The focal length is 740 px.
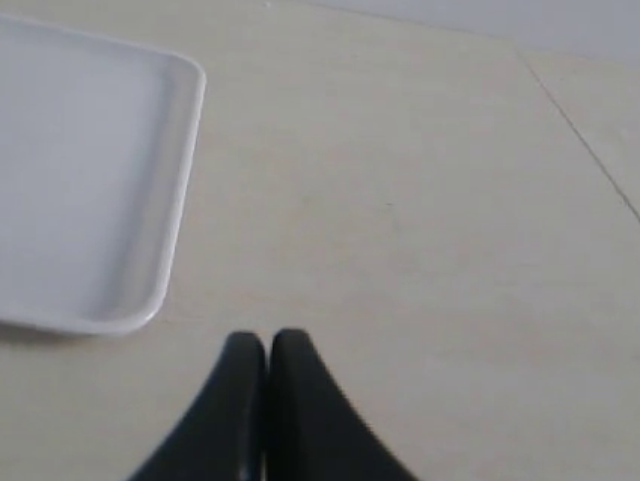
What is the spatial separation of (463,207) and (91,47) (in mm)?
277

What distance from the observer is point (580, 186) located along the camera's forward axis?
1.806 ft

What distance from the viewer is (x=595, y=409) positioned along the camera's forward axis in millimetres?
386

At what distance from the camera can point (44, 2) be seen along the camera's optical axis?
0.54 meters

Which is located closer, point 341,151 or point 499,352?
point 499,352

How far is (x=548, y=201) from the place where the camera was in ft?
1.72

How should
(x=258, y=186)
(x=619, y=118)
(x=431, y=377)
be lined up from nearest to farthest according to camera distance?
(x=431, y=377) < (x=258, y=186) < (x=619, y=118)

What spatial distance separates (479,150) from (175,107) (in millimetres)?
225

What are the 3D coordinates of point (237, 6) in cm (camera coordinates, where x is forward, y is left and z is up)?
(62.7, 7.1, 20.2)

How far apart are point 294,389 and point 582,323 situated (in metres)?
0.37

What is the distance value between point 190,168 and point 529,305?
0.21 m

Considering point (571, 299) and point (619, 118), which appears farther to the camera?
point (619, 118)

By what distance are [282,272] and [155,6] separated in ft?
0.99

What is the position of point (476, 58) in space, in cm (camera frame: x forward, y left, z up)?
(68.0, -14.3, 16.7)

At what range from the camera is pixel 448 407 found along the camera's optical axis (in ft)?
1.18

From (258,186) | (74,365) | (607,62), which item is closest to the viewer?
(74,365)

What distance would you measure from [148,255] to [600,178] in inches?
14.08

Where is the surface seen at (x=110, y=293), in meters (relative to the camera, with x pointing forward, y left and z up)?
(0.350, 0.099, -0.025)

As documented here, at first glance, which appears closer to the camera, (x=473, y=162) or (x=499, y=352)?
(x=499, y=352)

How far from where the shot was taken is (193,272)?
376mm

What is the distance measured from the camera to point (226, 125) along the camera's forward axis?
48.4 cm

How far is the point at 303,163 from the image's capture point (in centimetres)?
47.7

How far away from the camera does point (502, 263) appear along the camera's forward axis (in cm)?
45.4
